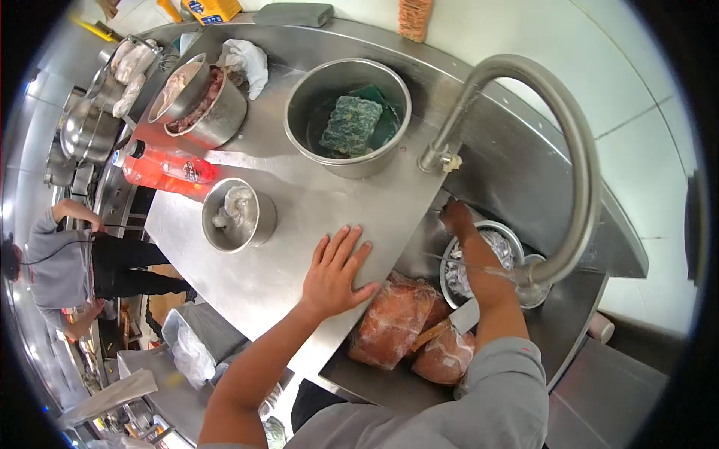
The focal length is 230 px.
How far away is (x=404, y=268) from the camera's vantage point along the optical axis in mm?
683

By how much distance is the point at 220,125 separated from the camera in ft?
1.215

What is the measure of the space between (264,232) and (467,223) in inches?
17.02

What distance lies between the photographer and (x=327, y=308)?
352 millimetres

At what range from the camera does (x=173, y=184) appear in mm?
378

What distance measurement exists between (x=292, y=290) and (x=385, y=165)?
11.08 inches

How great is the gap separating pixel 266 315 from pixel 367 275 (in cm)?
21.6

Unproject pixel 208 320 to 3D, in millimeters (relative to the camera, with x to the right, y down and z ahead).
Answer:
(-713, 460, 917)

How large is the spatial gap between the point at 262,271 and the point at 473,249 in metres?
0.417

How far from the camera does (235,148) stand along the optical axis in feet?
1.424

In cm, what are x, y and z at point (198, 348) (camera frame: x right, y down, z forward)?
(-71.4, 56.2, 78.6)

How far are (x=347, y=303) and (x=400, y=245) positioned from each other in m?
0.133

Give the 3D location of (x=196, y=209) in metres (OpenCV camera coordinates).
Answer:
(-0.352, -0.042, 0.435)

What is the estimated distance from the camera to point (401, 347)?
1.569 feet

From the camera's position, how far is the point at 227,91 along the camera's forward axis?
0.356m

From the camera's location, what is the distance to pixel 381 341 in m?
0.479

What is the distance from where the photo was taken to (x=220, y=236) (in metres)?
0.378

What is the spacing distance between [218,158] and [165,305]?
5.491ft
